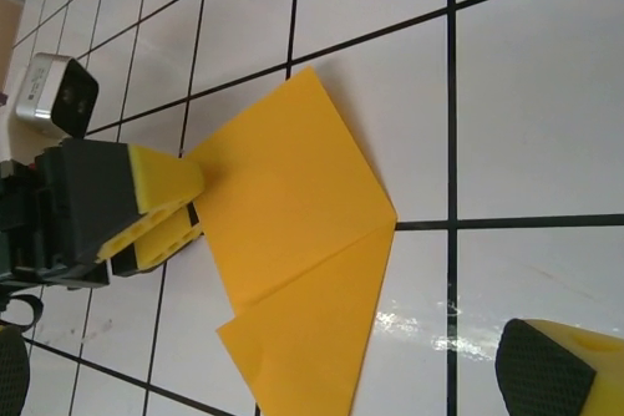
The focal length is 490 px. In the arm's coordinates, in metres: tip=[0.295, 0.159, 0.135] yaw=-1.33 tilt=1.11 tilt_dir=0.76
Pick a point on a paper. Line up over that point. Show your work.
Paper: pixel (297, 216)
Going straight down, the gripper lands at: (511, 366)
Offset right in the picture ≈ -0.084 m
Offset up in the picture ≈ 0.074 m
Picture right, in the arm's axes = (cos(yaw), sin(yaw)) = (cos(-1.33), sin(-1.33)) = (0.238, -0.971)
Picture up, in the arm's axes = (-sin(yaw), cos(yaw)) = (0.971, 0.238)
Move = offset right · picture right + offset up · picture up = -0.084 · (0.238, -0.971) + 0.074 · (0.971, 0.238) = (0.052, 0.099) m
Target = tip + move = (0.295, 0.159) + (0.052, 0.099) = (0.347, 0.258) m
Distance to move = √(0.052² + 0.099²) = 0.112 m
Lined up before the move (within 0.02 m)? 0.112 ≥ 0.02, so no
